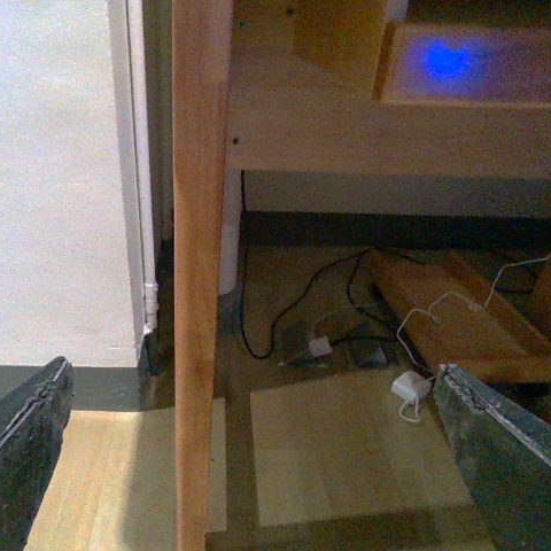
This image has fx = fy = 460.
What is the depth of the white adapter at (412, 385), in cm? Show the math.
Actual size ≈ 6.5 cm
Opposite edges: (401, 399), (420, 375)
Apparent size = √((420 - 401)² + (399 - 375)²) = 31 px
Distance = focal length × actual size / apparent size = 460 × 6.5 / 31 = 96.5 cm
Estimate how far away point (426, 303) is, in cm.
102.9
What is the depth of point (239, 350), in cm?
108.2
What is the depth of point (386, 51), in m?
0.26
